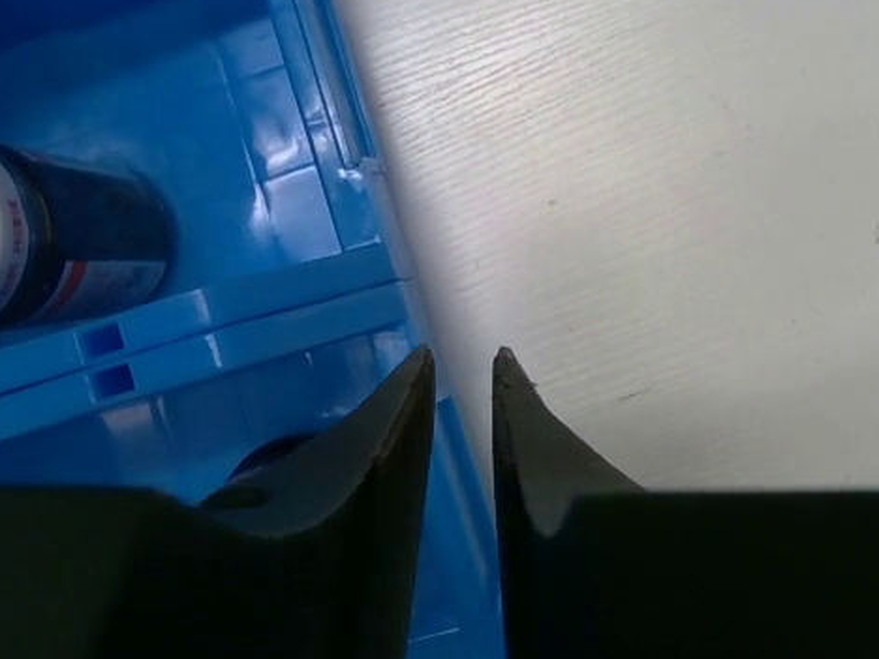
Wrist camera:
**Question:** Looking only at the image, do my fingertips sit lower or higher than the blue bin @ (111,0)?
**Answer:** In the image, the fingertips appear lower than the blue bin @ (111,0).

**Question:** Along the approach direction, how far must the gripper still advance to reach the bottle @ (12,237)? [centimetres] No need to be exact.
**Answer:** Approx. 6 cm.

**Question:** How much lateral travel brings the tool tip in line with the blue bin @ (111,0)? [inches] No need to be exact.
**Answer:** I'd say 6 in to the left.

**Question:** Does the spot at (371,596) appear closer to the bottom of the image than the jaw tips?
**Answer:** Yes.

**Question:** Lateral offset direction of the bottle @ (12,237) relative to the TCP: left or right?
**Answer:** Left, judging by the image.

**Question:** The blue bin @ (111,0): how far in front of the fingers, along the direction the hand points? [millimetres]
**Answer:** The blue bin @ (111,0): 181 mm.

